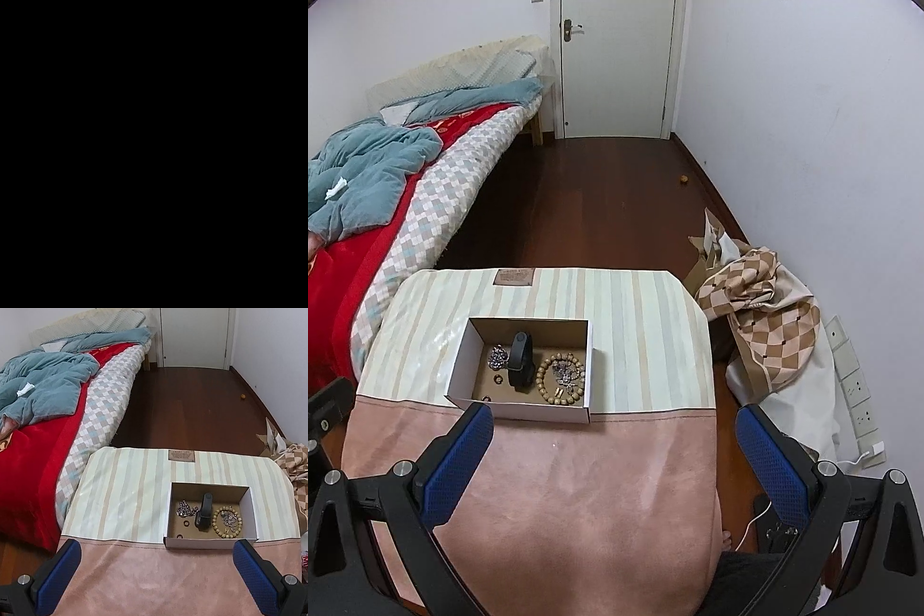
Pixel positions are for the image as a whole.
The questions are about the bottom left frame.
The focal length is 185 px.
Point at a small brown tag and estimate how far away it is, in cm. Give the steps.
Pixel: (182, 456)
Endpoints: (168, 455), (194, 456)
Apparent size = √((194 - 168)² + (456 - 455)²) = 26 px
Real size ≈ 7.6 cm
Distance from the camera = focal length × real size / apparent size = 185 × 7.6 / 26 = 54.1 cm
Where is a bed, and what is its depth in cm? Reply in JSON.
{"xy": [13, 426], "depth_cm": 58.3}
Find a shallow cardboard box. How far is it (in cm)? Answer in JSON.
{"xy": [252, 514], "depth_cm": 33.8}
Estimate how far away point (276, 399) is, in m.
1.13
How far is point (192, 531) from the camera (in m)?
0.39
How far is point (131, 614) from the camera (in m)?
0.30
